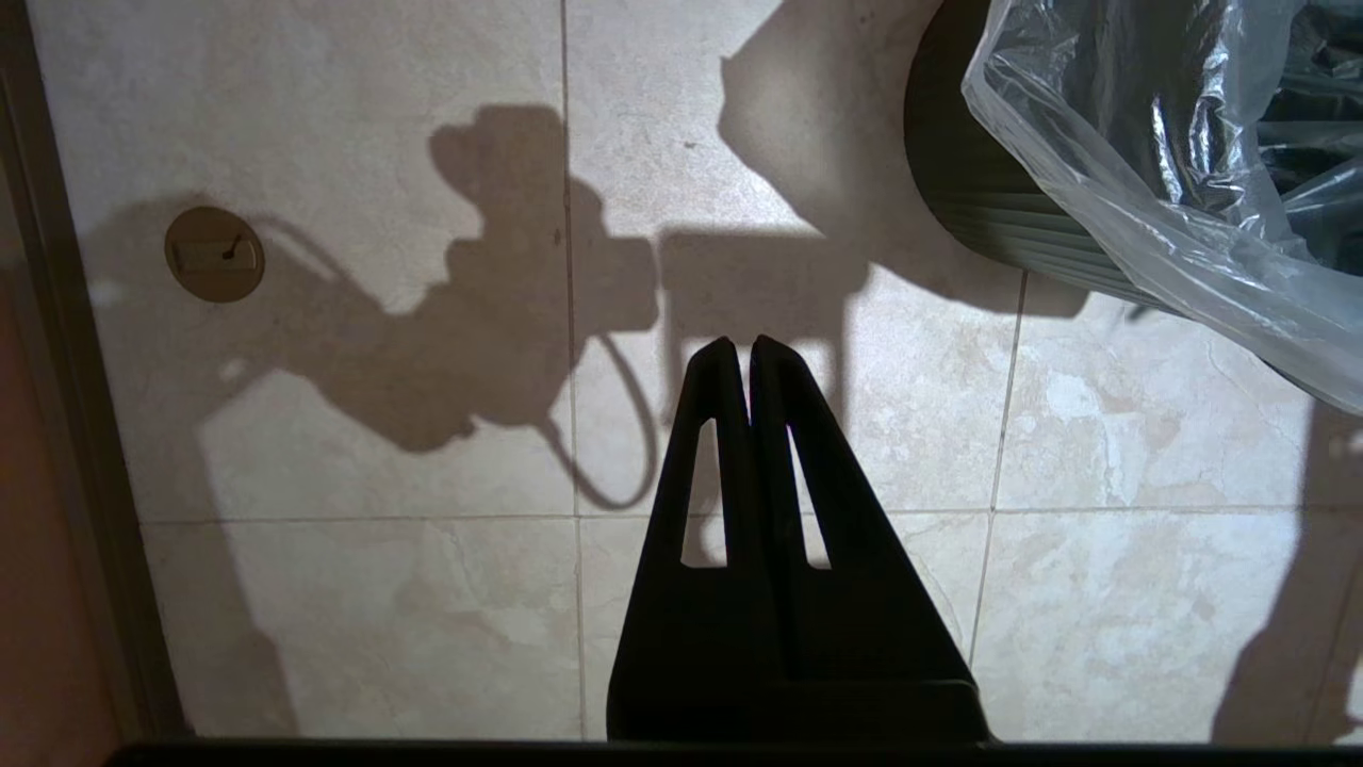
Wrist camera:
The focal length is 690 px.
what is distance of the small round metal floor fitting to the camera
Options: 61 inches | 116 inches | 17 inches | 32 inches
17 inches
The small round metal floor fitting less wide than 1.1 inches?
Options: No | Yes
No
